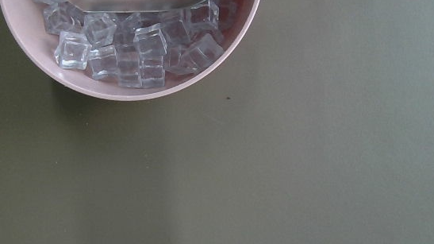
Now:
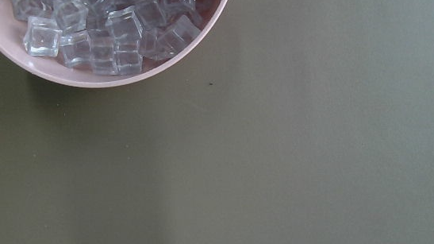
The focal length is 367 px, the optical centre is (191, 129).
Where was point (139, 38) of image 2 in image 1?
[163, 54]
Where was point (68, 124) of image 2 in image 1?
[90, 133]
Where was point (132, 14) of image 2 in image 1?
[158, 32]
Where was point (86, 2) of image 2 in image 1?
[114, 19]
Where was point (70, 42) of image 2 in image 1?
[97, 56]
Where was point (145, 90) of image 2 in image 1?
[165, 102]
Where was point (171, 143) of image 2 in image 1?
[189, 154]
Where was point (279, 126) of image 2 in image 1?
[294, 141]
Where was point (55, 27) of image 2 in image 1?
[85, 41]
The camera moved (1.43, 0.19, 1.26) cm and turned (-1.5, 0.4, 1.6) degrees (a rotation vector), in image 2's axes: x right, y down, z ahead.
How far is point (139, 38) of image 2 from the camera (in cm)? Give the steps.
In image 1: (163, 54)
Lens distortion: small
Corrected for the turn = (163, 54) rotated by (1.5, -0.4, -1.6) degrees = (158, 45)
Parallax in x = 158 − 139 = 19 px
Pixels from centre = 158 − 191 = -33 px
Depth = (focal length × move right − pixels from centre × move ahead) / parallax = (367 × 1.43 − (-33) × 1.26) / 19 = (524.81 − (-41.58)) / 19 = 566.39 / 19 = 29.8 cm
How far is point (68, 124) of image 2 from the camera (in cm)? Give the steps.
In image 1: (90, 133)
Lens distortion: small
Corrected for the turn = (90, 133) rotated by (1.5, -0.4, -1.6) degrees = (87, 126)
Parallax in x = 87 − 68 = 19 px
Pixels from centre = 87 − 191 = -104 px
Depth = (focal length × move right − pixels from centre × move ahead) / parallax = (367 × 1.43 − (-104) × 1.26) / 19 = (524.81 − (-131.04)) / 19 = 655.85 / 19 = 34.5 cm
